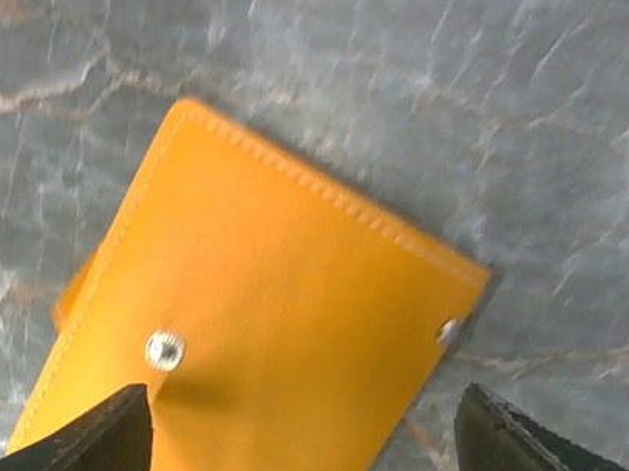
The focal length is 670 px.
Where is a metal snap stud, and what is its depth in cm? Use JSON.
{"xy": [166, 349], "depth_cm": 15.6}
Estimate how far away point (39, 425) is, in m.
0.17
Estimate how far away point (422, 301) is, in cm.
15.0
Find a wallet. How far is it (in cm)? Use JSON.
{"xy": [266, 300], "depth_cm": 15.1}
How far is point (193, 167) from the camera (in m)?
0.15
